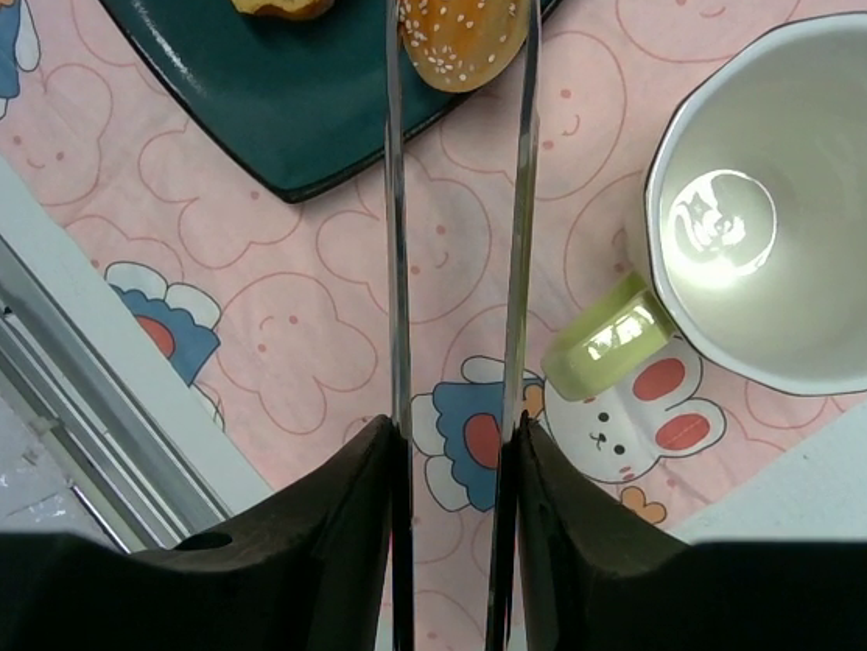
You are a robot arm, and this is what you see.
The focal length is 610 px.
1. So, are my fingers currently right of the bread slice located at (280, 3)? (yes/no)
yes
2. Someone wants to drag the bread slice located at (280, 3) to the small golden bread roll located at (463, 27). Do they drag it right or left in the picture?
right
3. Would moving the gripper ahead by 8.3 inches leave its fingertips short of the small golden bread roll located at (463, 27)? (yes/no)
no
